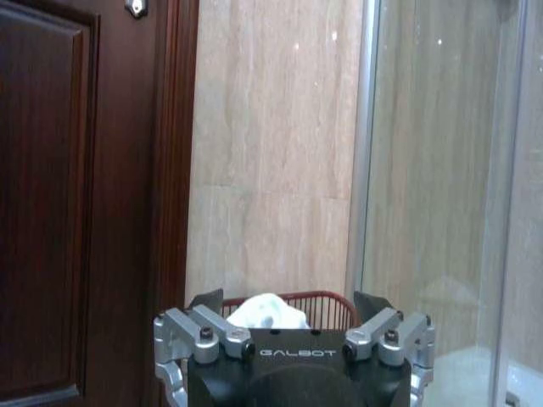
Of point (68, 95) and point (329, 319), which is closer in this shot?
point (68, 95)

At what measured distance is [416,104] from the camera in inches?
34.80

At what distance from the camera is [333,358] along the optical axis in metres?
0.121

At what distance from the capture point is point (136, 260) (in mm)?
624

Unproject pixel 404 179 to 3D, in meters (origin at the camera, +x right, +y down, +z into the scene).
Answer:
(0.414, -0.062, 0.879)

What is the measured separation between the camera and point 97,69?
60.0 centimetres

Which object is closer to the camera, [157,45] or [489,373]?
[157,45]

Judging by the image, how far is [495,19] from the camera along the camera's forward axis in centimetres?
104.8

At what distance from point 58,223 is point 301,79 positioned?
0.605 meters

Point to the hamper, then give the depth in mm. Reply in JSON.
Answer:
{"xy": [327, 298], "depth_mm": 745}

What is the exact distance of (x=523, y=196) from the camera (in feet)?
3.748

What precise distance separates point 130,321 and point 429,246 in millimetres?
907

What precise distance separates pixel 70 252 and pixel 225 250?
318 millimetres

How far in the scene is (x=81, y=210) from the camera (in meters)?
0.592

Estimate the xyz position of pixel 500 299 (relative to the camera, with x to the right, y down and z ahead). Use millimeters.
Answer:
(921, 290, 1117)

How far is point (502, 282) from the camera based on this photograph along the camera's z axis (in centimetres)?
111.9

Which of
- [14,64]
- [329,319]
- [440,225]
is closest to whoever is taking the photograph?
[14,64]

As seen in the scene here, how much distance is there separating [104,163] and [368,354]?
65.5 cm
